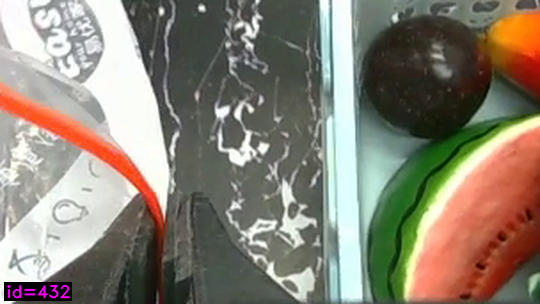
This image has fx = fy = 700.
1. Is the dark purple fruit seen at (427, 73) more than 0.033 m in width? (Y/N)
Y.
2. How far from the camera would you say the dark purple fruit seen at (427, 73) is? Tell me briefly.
About 0.349 m.
